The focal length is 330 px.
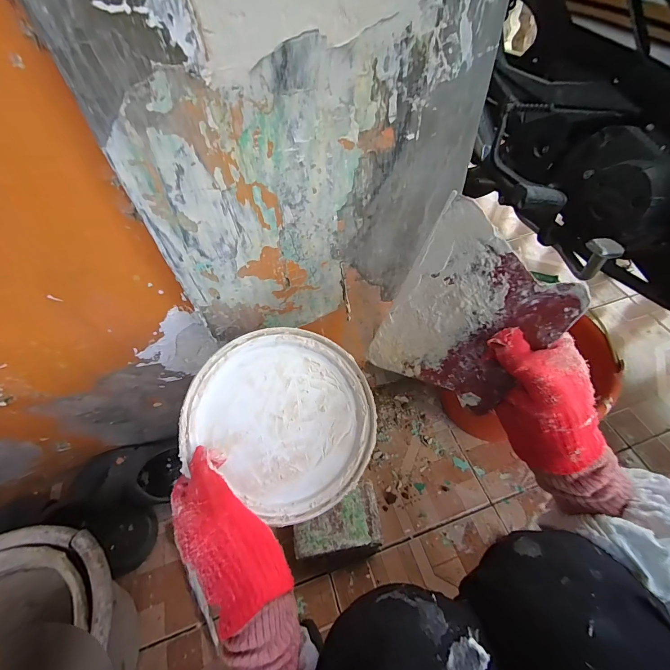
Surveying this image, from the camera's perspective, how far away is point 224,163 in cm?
28.3

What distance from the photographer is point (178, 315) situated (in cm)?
43.3

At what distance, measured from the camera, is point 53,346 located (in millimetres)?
406

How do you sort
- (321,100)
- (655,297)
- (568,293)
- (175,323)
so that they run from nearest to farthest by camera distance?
(568,293) → (321,100) → (175,323) → (655,297)

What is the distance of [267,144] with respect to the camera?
284mm

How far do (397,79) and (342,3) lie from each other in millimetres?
70

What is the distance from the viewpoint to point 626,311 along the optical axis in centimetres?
87.6

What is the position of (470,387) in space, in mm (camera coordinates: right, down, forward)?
(123, 47, 300)

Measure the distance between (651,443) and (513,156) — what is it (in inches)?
25.91

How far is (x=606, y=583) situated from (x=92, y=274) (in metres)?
0.50

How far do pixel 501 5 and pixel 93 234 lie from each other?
0.41m

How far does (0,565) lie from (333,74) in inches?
25.97

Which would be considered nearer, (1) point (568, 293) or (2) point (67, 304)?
(1) point (568, 293)

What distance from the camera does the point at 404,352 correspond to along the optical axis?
1.065 ft

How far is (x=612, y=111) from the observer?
58.3cm

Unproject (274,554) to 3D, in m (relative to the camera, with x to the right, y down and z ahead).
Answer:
(-0.047, 0.169, 0.254)

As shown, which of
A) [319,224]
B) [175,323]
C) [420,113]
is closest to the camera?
[420,113]

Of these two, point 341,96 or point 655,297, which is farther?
point 655,297

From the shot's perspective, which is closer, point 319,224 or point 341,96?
point 341,96

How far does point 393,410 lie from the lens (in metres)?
0.69

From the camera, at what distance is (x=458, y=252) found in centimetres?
26.3

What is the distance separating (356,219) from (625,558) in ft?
1.22

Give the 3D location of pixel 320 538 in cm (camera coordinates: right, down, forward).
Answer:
(-2.3, 31.7, 51.6)
